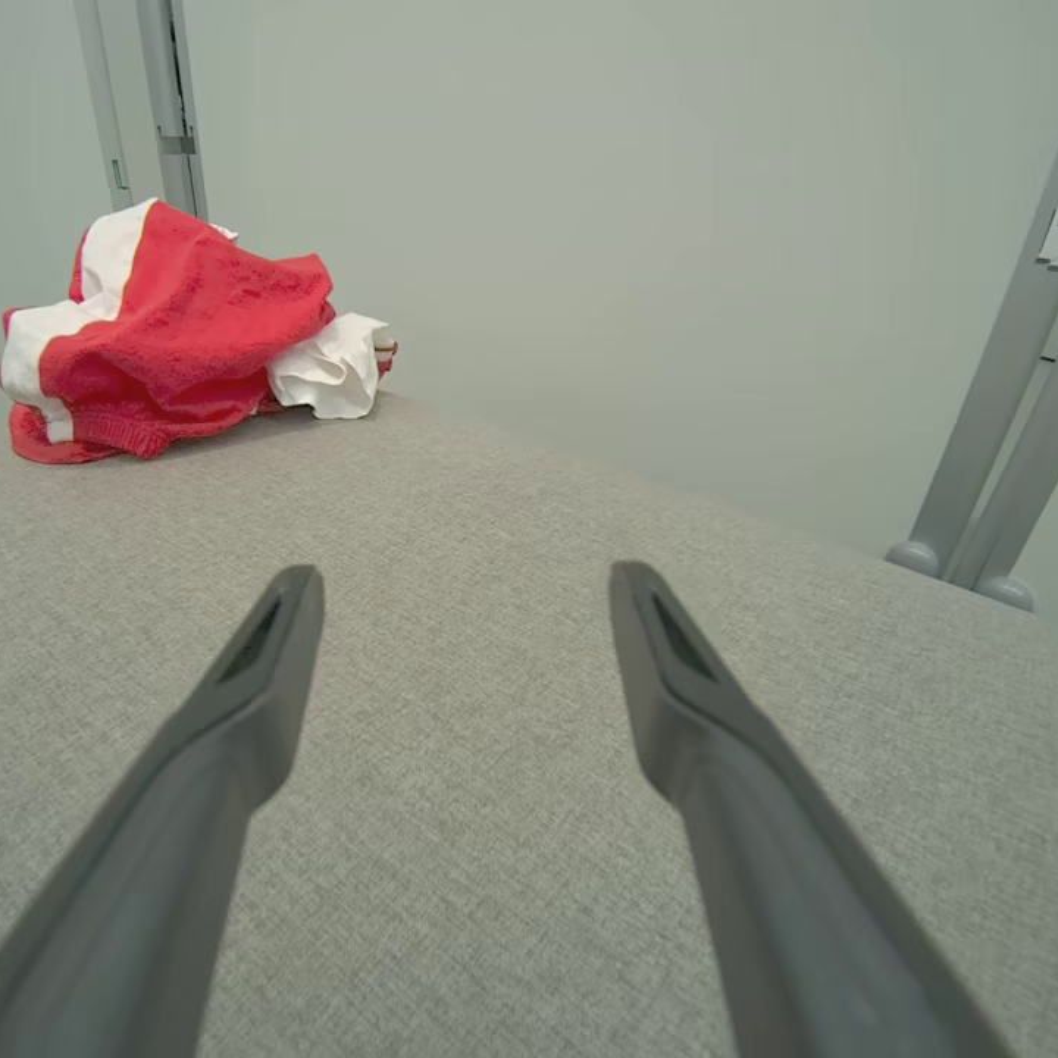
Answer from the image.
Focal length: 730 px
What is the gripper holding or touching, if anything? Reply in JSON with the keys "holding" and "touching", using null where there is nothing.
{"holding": null, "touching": null}
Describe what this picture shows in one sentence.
Two open dark grey gripper fingers reach over a grey fabric-like surface, with a crumpled red and white cloth item lying at the far left in front of a pale wall or panel.
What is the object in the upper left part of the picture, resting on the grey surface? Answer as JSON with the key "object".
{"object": "crumpled red and white piece of clothing or cloth"}
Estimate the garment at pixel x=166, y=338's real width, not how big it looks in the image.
20.4 centimetres
